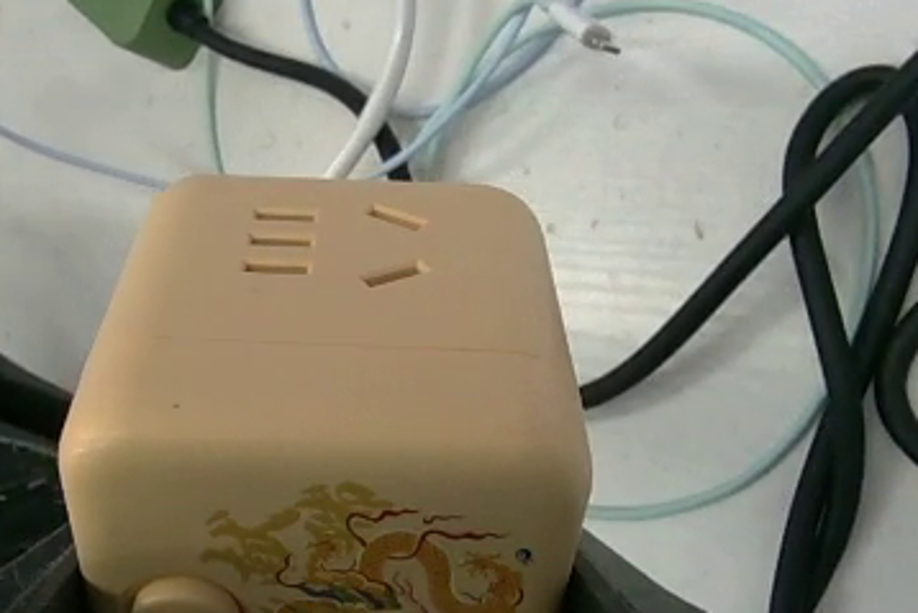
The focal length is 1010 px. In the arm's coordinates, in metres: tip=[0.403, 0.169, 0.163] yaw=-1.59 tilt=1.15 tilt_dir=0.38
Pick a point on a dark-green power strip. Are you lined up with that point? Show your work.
Dark-green power strip: at (150, 1)
Going straight down, the gripper lands at: (705, 536)
Offset right in the image ~ -0.181 m
Offset up in the image ~ 0.196 m
Image right, in the arm's axes = (cos(yaw), sin(yaw)) = (cos(-1.59), sin(-1.59)) = (-0.019, -1.000)
Image up, in the arm's axes = (-sin(yaw), cos(yaw)) = (1.000, -0.019)
Move = offset right * image right + offset up * image up = -0.181 * (-0.019, -1.000) + 0.196 * (1.000, -0.019) = (0.199, 0.177) m
Target = tip + move = (0.403, 0.169) + (0.199, 0.177) = (0.602, 0.346) m
Distance to move = sqrt(0.199**2 + 0.177**2) = 0.266 m
Lined up (within 0.02 m)? 0.266 >= 0.02, so no
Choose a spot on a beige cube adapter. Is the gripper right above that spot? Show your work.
Beige cube adapter: at (329, 450)
Going straight down, the gripper lands at: (705, 536)
Offset right in the image ~ 0.033 m (as if seen from straight overhead; perspective puts the point's pixel left of the landing spot)
Offset up in the image ~ 0.009 m
Image right, in the arm's axes = (cos(yaw), sin(yaw)) = (cos(-1.59), sin(-1.59)) = (-0.019, -1.000)
Image up, in the arm's axes = (-sin(yaw), cos(yaw)) = (1.000, -0.019)
Move = offset right * image right + offset up * image up = 0.033 * (-0.019, -1.000) + 0.009 * (1.000, -0.019) = (0.008, -0.033) m
Target = tip + move = (0.403, 0.169) + (0.008, -0.033) = (0.411, 0.136) m
Distance to move = sqrt(0.008**2 + (-0.033)**2) = 0.034 m
Lined up (within 0.02 m)? 0.034 >= 0.02, so no
